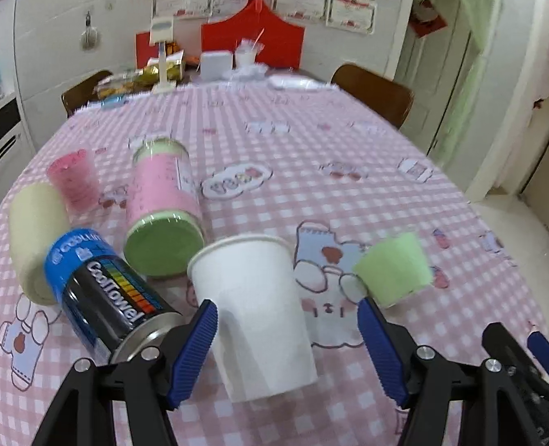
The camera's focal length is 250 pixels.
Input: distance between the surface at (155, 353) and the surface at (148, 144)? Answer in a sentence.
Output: The distance separating the surface at (155, 353) and the surface at (148, 144) is roughly 8.9 inches.
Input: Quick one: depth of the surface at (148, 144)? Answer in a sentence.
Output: Measured from the camera, the surface at (148, 144) is 9.2 inches away.
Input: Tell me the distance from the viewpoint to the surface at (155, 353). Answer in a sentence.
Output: The image puts the surface at (155, 353) at a depth of 2.8 inches.
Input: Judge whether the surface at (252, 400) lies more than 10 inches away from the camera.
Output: No
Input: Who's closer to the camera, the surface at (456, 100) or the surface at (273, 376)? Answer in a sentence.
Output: Comparing the surface at (456, 100) and the surface at (273, 376), the smaller distance from the camera belongs to the surface at (273, 376).
